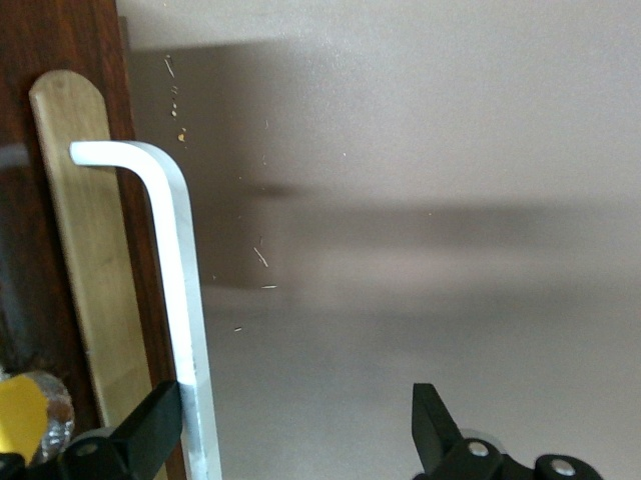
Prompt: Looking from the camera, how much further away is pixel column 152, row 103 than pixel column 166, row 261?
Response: About 140 millimetres.

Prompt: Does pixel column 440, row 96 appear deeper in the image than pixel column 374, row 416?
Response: No.

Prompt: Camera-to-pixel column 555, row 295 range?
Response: About 264 millimetres.

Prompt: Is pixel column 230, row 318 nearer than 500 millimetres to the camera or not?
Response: Yes.

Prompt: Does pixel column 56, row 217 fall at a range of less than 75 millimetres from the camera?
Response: No.

